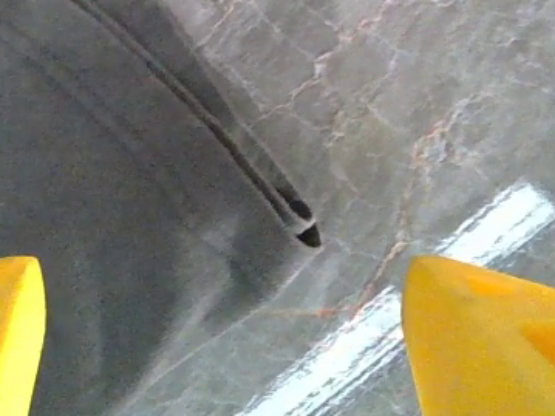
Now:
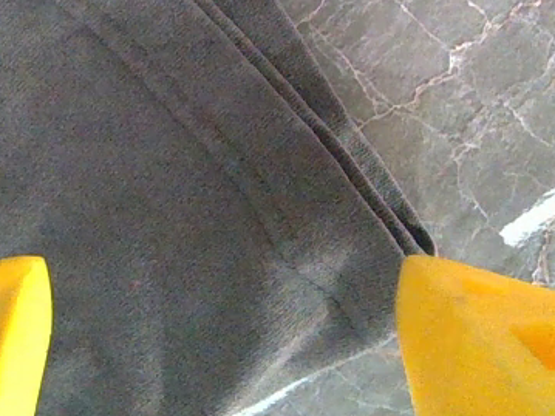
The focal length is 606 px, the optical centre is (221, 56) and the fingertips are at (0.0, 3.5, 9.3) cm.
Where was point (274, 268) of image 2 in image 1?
[182, 238]
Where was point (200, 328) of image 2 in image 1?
[128, 296]
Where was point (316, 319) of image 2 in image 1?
[220, 279]
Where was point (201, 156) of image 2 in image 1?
[123, 155]
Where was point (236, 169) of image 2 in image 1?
[150, 163]
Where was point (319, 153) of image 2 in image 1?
[215, 148]
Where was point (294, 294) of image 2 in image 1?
[200, 259]
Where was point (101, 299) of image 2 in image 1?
[49, 279]
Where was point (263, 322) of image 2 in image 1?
[177, 284]
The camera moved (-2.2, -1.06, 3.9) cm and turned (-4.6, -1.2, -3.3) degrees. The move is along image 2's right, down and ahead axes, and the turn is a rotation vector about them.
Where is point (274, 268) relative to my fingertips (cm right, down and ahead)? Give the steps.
In image 1: (182, 238)
Lens distortion: small
Corrected for the turn = (182, 238) rotated by (4.6, 1.2, 3.3) degrees = (187, 184)
Disparity in x = 187 - 274 = -87 px
Pixels from centre = 187 - 221 = -34 px
Depth = (focal length * move right - pixels from centre * move ahead) / disparity = (606 * (-2.2) - (-34) * 3.9) / (-87) = (-1333.2 - (-132.6)) / (-87) = -1200.6 / (-87) = 13.8 cm
Right of the camera = (x - centre x) * depth / focal length = (274 - 221) * 13.8 / 606 = 1.2 cm
Down from the camera = (y - centre y) * depth / focal length = (268 - 56) * 13.8 / 606 = 4.8 cm
Offset = (right, down, depth) - fingertips = (1.2, 4.8, 13.8) - (0.0, 3.5, 9.3) = (1.2, 1.3, 4.5) cm
Is that point where the fingertips would close? no
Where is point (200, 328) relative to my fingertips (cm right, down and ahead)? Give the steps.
In image 1: (128, 296)
Lens distortion: small
Corrected for the turn = (128, 296) rotated by (4.6, 1.2, 3.3) degrees = (131, 236)
Disparity in y = 236 - 328 = -92 px
Pixels from centre = 236 - 56 = 180 px
Depth = (focal length * move down - pixels from centre * move ahead) / disparity = (606 * (-1.06) - 180 * 3.9) / (-92) = (-642.36 - 702) / (-92) = -1344.36 / (-92) = 14.6 cm
Right of the camera = (x - centre x) * depth / focal length = (200 - 221) * 14.6 / 606 = -0.5 cm
Down from the camera = (y - centre y) * depth / focal length = (328 - 56) * 14.6 / 606 = 6.6 cm
Offset = (right, down, depth) - fingertips = (-0.5, 6.6, 14.6) - (0.0, 3.5, 9.3) = (-0.5, 3.1, 5.3) cm
Is that point where the fingertips would close? no
